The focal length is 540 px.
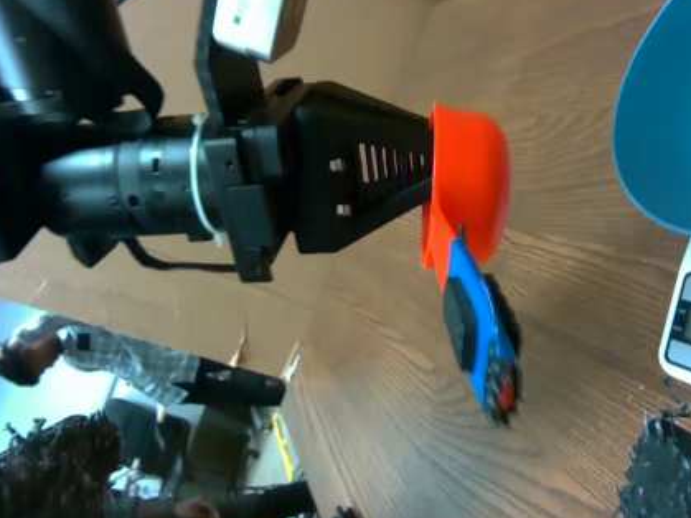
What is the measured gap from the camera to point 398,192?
0.778 ft

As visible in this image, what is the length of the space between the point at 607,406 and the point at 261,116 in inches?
11.73

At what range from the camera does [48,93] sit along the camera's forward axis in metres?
0.218

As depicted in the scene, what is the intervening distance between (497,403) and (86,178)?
20.5cm

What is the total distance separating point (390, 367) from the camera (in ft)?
2.162

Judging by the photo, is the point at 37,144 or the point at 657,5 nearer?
the point at 37,144

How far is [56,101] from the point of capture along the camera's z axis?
220mm

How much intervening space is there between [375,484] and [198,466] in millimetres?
3065

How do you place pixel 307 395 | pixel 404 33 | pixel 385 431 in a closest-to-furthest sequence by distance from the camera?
pixel 385 431 < pixel 307 395 < pixel 404 33

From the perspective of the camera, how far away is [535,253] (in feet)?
1.563

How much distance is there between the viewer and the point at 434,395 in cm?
55.1

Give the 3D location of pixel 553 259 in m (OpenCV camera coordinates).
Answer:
(0.179, 0.001, 0.450)

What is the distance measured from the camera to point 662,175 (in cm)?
27.4

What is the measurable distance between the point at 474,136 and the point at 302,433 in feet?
2.452

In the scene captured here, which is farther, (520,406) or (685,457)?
(520,406)

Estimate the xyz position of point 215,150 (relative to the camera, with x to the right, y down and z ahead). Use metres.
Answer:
(-0.047, -0.040, 0.199)

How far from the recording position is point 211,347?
0.967 meters

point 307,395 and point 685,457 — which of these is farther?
point 307,395

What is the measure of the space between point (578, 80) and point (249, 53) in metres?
0.408

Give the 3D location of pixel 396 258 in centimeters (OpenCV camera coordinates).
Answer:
(7.3, -0.1, 74.6)

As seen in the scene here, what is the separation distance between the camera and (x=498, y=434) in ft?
1.453

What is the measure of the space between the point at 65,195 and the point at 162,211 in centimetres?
4.6

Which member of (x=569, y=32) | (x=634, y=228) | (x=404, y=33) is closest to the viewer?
(x=634, y=228)
